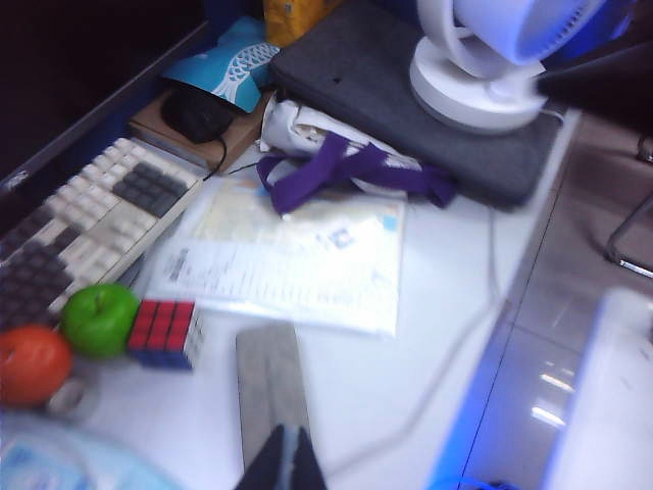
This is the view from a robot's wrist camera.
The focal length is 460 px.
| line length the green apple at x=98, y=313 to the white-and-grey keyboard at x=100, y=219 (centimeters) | 15 |
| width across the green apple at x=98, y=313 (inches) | 3 |
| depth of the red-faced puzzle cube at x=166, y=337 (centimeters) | 47 |
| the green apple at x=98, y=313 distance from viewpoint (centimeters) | 47 |
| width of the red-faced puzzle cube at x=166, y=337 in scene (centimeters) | 7 |
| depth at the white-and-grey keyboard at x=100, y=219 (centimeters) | 57 |
